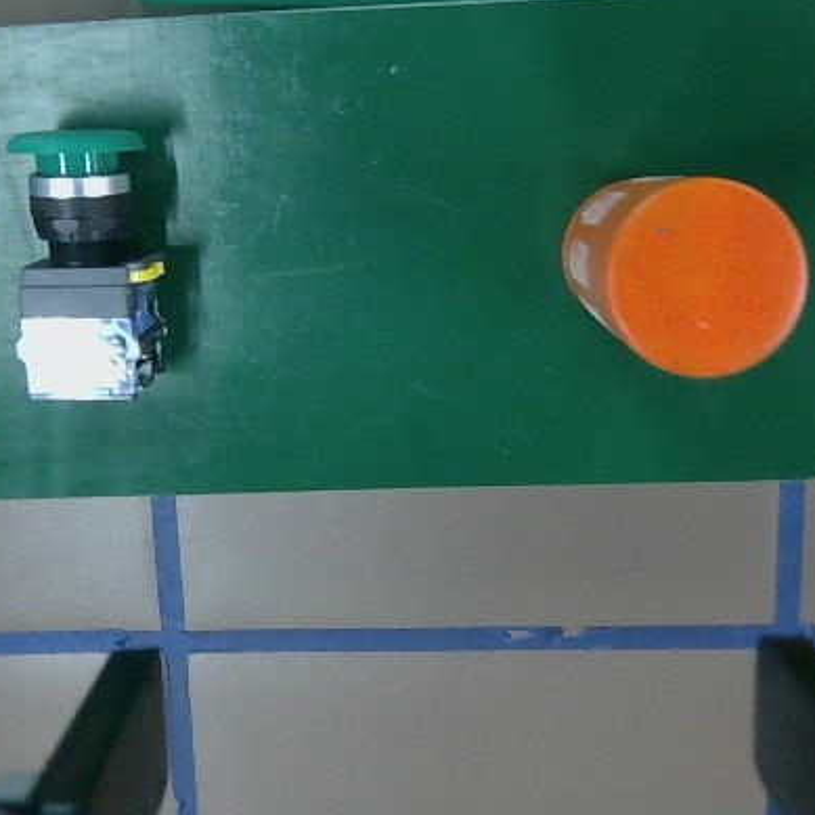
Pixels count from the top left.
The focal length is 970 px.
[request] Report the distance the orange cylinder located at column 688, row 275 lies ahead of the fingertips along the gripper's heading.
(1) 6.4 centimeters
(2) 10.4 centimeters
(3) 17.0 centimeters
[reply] 1
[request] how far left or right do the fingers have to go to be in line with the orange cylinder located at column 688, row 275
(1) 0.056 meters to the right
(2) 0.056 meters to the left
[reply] 1
